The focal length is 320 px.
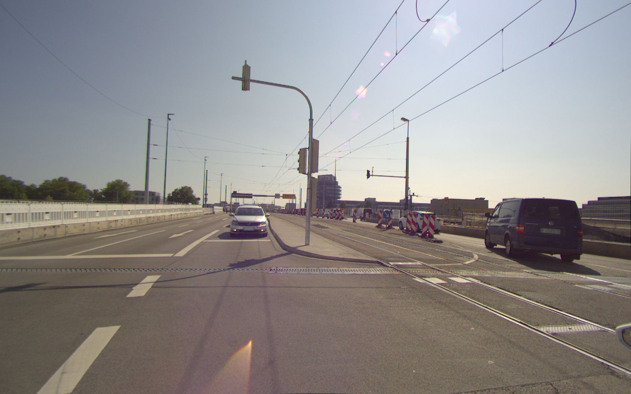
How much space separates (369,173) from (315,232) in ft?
74.5

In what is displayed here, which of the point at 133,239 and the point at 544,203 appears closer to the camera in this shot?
the point at 544,203

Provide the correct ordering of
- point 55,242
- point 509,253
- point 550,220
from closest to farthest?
1. point 550,220
2. point 509,253
3. point 55,242

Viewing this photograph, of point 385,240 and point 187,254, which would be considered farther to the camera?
point 385,240

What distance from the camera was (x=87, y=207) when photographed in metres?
17.2

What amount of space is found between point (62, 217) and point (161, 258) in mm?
9932

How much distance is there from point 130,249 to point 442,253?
9.84m

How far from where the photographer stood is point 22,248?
10.2m

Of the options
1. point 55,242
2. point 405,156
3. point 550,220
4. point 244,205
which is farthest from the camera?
point 405,156

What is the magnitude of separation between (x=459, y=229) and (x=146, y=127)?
3073cm

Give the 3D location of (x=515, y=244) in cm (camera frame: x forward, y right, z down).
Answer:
(995, 607, 132)

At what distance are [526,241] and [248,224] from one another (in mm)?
10807

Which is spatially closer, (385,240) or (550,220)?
(550,220)

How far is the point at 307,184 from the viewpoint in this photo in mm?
11513

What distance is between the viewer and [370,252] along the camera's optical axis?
382 inches

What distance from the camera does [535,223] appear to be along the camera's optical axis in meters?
9.74

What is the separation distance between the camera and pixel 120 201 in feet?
69.7

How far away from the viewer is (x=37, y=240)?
1235 cm

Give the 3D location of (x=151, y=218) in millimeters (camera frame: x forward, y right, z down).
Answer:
(26504, -13604, 1469)

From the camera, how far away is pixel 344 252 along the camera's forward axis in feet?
31.2

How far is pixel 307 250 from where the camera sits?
971 cm

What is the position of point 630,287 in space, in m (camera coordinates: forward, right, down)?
(6.31, 6.09, 1.65)

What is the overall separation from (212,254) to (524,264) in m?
8.64
